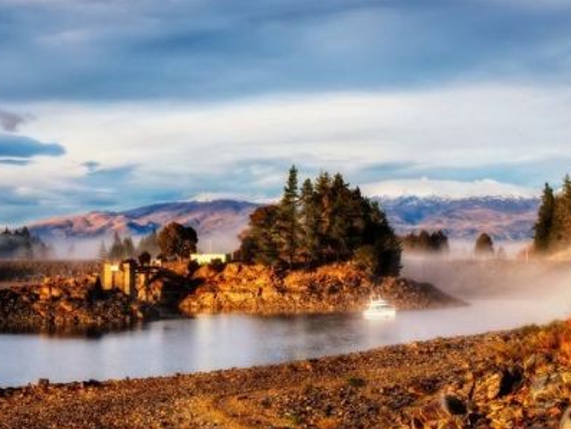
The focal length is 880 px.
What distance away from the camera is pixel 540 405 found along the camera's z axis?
1928 cm

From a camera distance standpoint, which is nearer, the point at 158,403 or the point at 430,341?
the point at 158,403

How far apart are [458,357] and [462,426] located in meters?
23.4

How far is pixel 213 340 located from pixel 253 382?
35800mm

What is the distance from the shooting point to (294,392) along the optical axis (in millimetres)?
30533

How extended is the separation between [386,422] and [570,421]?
8.23 metres

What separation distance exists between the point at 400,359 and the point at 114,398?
15.8 m

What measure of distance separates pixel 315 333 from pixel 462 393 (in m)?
55.6

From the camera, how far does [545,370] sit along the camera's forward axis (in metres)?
21.3

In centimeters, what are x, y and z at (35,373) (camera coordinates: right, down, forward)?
(-1441, 917, 4991)

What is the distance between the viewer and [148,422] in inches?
1042

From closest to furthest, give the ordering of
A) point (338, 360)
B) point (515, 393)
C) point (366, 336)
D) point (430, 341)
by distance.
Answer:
point (515, 393), point (338, 360), point (430, 341), point (366, 336)

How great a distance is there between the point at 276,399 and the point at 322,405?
1952mm

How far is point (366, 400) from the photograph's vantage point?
91.8ft

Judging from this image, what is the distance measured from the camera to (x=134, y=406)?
97.3ft

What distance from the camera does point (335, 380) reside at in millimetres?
33552

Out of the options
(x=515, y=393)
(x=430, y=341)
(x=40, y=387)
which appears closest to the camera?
(x=515, y=393)

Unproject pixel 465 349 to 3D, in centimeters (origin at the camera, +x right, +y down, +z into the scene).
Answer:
(926, 699, 4678)

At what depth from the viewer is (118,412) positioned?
93.6 ft

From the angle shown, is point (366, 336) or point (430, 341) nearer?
point (430, 341)

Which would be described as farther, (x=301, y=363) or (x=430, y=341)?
(x=430, y=341)

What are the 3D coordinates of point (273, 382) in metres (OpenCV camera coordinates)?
(-0.48, 6.70, 35.39)

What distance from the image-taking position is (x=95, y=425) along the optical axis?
26.3m
